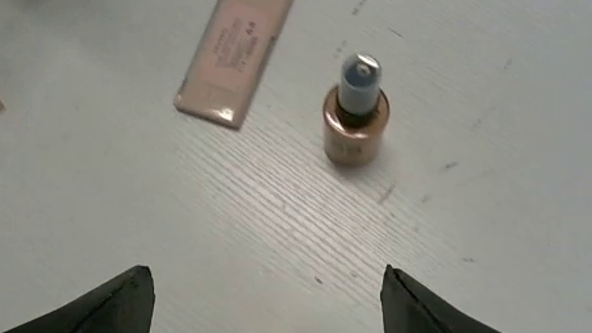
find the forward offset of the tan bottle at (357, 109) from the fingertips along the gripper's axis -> It's 12.9 cm.
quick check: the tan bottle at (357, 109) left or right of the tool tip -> Right, as far as I can tell.
